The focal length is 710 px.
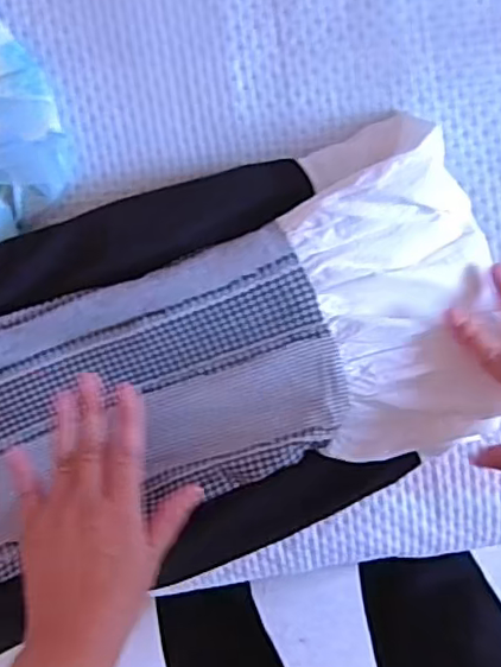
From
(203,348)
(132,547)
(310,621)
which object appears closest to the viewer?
(132,547)

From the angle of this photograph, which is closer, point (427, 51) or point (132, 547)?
point (132, 547)

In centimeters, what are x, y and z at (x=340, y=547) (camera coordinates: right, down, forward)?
(7.1, 17.2, 58.8)

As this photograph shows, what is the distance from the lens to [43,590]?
44.5 cm

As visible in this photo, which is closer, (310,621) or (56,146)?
(56,146)

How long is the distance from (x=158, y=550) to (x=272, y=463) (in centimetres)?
9.8

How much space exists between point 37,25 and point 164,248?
18.9cm

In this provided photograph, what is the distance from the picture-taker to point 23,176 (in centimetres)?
50.4

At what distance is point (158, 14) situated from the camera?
49.5cm

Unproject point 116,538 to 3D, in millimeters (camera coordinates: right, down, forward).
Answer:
(-86, 130, 453)

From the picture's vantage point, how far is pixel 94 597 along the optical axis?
43.8 centimetres

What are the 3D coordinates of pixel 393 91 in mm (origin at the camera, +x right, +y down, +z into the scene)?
(105, -178, 518)

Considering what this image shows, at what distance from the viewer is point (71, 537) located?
452mm

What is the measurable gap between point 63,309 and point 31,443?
0.111 metres

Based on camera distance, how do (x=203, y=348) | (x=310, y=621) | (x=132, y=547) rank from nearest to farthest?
1. (x=132, y=547)
2. (x=203, y=348)
3. (x=310, y=621)

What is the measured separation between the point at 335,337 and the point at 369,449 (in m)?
0.089

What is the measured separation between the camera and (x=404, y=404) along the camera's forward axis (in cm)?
51.7

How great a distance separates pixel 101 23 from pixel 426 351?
332 millimetres

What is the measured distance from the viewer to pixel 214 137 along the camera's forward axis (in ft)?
1.694

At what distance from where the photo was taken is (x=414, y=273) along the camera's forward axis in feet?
1.637

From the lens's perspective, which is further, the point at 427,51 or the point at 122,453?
the point at 427,51

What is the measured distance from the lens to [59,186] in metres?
0.514

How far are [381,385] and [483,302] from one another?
0.096 metres
